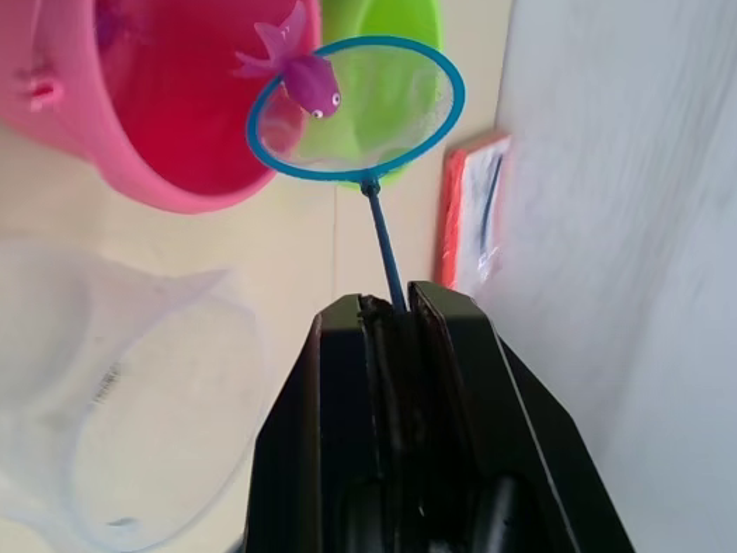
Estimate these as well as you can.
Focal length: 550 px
Roughly how far is the point at (483, 228) from the point at (336, 18) in the actual scene? Answer: About 21.2 inches apart.
Roughly how far is the point at (316, 221) from the pink toy fish at (305, 79) in the actual scene? Answer: About 9.0 inches apart.
Roughly how far is the point at (438, 331) from the point at (565, 239) in the actual scene? Answer: About 30.2 inches apart.
Roughly how far is the point at (136, 180) from the point at (660, 218) in the actual scene? Answer: About 27.8 inches apart.
Let me know whether the pink toy fish at (305, 79) is farther from the camera than 17 inches. Answer: No
Let me know the depth of the point at (136, 180). Answer: Approximately 6.2 inches.
How far away from the viewer does the point at (438, 331) sit? Answer: Estimated at 2.9 inches.
